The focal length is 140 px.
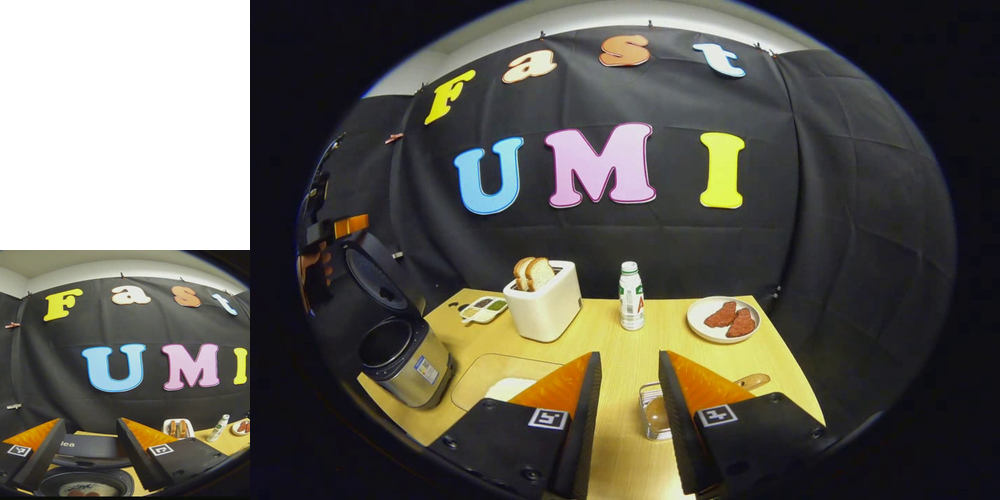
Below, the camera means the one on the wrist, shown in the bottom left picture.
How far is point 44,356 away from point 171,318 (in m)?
0.803

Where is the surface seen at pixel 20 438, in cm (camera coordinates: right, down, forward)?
(-8.3, 6.4, 7.4)

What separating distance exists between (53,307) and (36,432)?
0.886 m

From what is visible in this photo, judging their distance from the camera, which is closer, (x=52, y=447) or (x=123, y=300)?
(x=52, y=447)

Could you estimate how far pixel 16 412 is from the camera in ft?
2.285

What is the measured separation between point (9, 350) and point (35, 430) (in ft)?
3.108

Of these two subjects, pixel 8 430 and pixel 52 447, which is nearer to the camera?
pixel 52 447

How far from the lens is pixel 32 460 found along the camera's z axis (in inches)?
2.00

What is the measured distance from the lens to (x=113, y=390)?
2.358 feet

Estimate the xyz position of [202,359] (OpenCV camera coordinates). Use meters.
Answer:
(0.465, -0.097, 0.679)

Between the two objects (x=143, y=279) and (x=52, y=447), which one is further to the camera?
(x=143, y=279)

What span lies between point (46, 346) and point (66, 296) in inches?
15.98

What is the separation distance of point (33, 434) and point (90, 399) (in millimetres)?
664

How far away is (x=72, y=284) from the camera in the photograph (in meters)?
0.651

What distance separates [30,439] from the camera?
7.8 cm

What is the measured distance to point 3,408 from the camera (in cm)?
58.6

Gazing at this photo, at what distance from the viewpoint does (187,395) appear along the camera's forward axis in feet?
2.378

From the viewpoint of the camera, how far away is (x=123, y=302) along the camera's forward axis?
0.659 metres

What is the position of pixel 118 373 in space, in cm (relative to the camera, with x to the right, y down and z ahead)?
(-3.5, -1.2, 70.8)

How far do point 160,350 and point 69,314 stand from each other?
0.584 m

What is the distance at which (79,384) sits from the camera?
720 millimetres
